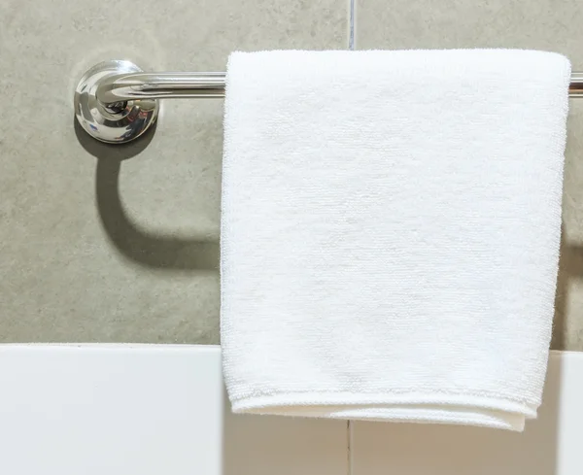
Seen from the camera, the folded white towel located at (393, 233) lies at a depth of 75.6 centimeters.
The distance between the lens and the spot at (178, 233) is 87.6 centimeters.
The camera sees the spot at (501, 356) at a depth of 74.0 centimeters.
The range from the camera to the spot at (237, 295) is 76.1 centimeters.
